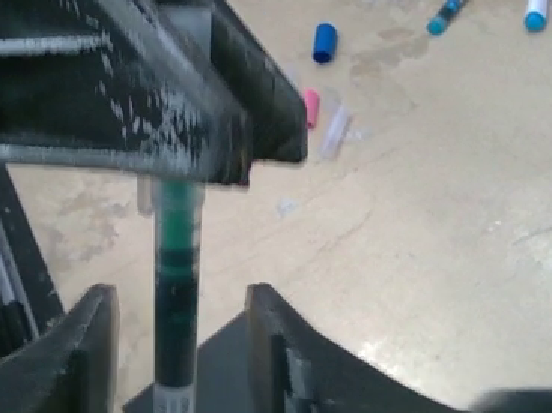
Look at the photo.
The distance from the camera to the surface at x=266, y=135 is 0.123m.
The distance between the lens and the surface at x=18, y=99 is 0.138m.
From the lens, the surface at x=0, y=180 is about 0.626m away.
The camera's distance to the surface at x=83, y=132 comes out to 0.126m.
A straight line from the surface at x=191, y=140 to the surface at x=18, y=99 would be 0.053m long.
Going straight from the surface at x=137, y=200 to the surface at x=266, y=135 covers 0.414m.
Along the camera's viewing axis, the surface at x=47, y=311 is 0.501m out.
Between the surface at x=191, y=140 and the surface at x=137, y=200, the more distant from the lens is the surface at x=137, y=200.
